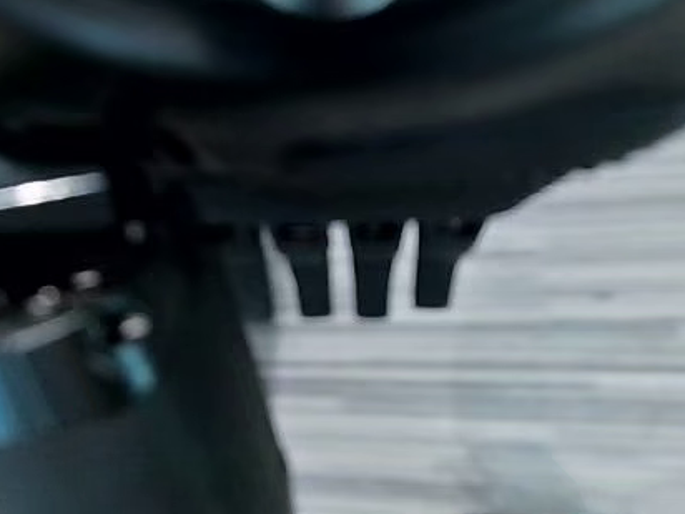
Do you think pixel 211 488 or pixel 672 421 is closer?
pixel 211 488

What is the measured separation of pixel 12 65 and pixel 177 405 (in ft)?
0.132

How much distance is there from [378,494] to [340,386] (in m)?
0.154

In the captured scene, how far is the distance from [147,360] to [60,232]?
1.9cm

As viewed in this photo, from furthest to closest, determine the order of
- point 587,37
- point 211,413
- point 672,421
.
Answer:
point 672,421 > point 211,413 > point 587,37

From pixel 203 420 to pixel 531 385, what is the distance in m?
0.638

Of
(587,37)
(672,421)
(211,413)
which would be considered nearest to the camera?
(587,37)

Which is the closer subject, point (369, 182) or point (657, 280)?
point (369, 182)

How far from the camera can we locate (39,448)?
0.059 m

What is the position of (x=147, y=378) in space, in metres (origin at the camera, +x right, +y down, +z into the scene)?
(-0.024, 0.015, 0.061)

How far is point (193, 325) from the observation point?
0.222ft

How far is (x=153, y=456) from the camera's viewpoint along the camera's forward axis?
0.209ft

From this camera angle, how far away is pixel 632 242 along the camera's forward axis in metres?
0.666

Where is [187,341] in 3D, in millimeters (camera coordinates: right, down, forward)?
(-20, 11, 66)

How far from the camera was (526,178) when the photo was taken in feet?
0.203

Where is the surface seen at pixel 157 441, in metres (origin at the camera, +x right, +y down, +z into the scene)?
(-0.024, 0.024, 0.063)

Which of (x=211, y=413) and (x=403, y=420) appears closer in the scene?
(x=211, y=413)

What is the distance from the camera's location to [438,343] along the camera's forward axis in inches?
26.84

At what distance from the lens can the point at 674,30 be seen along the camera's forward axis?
0.160ft

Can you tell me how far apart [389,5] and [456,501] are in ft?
2.171

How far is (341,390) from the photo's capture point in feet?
2.280

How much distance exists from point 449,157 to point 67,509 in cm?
6.5

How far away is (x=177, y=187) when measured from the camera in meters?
0.066
